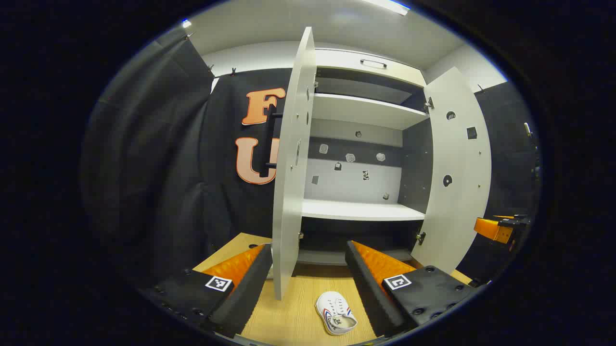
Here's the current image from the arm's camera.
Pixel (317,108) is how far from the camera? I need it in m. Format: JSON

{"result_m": 0.587}

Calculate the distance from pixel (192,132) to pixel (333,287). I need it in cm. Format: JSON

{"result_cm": 119.8}

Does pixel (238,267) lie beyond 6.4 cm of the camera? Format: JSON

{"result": true}

